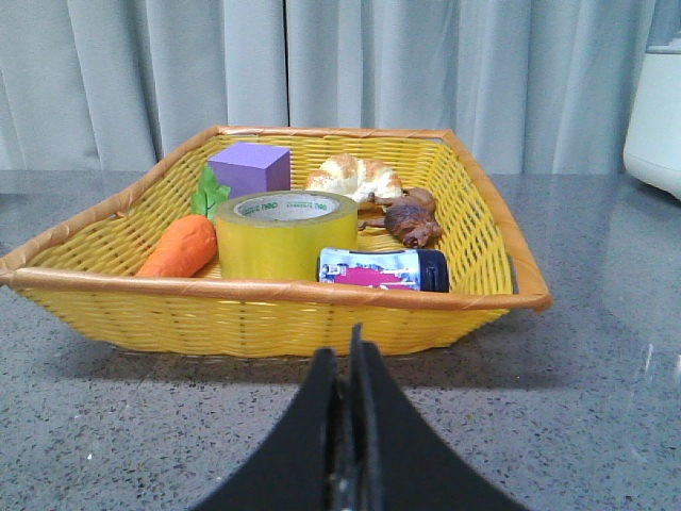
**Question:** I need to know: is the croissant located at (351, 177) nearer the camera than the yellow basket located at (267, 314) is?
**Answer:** No

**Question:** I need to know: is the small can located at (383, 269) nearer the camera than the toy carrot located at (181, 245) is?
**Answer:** Yes

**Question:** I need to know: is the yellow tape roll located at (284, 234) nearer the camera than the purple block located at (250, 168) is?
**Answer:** Yes

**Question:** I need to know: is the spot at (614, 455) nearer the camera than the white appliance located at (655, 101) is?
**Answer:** Yes

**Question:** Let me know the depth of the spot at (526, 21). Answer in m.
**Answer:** Approximately 0.682 m

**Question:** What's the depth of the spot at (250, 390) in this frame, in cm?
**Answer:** Approximately 28.5 cm

